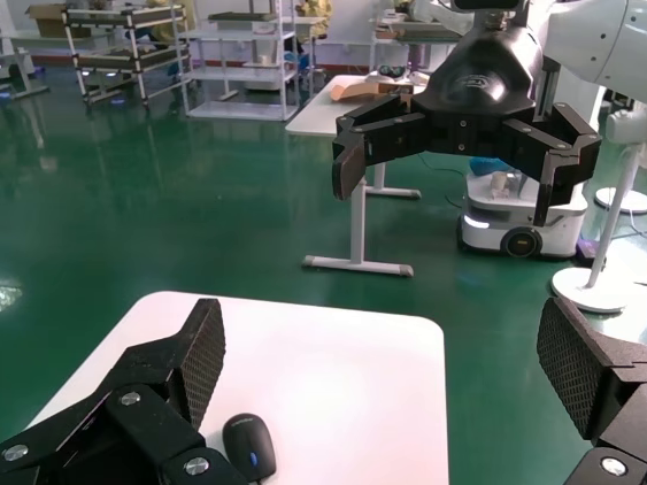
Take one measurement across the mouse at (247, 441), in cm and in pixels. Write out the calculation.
Actual size ≈ 8.3 cm
Edge pixels: (240, 414), (257, 480)
Size in the image = √((257 - 240)² + (480 - 414)²) = 68 px
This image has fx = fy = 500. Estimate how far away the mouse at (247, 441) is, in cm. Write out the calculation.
Distance = focal length × actual size / size in the image = 500 × 8.3 / 68 = 61.0 cm
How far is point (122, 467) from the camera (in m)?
0.103
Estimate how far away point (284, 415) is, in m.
0.719
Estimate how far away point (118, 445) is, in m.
0.101
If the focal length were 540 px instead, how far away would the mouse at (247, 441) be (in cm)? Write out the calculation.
Distance = focal length × actual size / size in the image = 540 × 8.3 / 68 = 65.9 cm
